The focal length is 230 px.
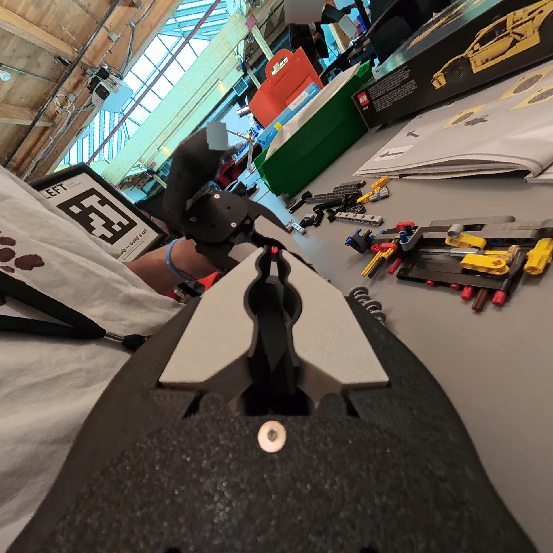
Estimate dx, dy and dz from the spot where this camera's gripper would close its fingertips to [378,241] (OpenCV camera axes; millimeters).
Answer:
(106, -21, 87)

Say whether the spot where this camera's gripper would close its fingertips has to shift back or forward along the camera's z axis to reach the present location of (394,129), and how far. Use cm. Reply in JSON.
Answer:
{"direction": "forward", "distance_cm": 26.1}

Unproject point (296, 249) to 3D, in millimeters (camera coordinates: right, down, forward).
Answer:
(22, -29, 254)

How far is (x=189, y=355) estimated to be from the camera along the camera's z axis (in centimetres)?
7.1

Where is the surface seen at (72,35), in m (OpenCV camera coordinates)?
(-3.056, -3.613, 3.479)

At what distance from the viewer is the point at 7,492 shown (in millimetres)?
125

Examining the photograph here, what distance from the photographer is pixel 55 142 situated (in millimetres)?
4211

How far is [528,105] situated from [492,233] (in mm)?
167

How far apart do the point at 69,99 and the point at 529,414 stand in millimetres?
6154

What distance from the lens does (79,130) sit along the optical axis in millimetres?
4319

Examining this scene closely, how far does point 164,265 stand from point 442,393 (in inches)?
14.08

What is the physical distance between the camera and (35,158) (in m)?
4.058

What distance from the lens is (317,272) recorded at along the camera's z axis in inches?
11.30

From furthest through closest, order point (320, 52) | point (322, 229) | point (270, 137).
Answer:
point (320, 52) → point (270, 137) → point (322, 229)

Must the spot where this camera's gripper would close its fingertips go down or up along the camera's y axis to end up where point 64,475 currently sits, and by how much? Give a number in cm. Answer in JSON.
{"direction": "down", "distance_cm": 5.6}

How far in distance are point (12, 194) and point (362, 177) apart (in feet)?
1.479

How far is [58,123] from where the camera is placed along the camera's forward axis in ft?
13.564

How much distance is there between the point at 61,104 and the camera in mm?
4031

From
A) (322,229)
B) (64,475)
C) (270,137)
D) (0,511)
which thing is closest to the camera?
(64,475)

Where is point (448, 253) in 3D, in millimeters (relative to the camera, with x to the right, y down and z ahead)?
(131, -18, 176)

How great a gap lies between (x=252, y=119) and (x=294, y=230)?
4.410m

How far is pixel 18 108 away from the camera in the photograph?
357.4 centimetres

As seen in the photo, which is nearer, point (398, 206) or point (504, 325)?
point (504, 325)

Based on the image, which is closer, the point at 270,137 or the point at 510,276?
the point at 510,276

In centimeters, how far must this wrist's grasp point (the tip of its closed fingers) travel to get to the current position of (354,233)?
12.4

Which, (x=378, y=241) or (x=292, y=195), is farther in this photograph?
(x=292, y=195)

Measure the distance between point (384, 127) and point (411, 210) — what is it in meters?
0.317
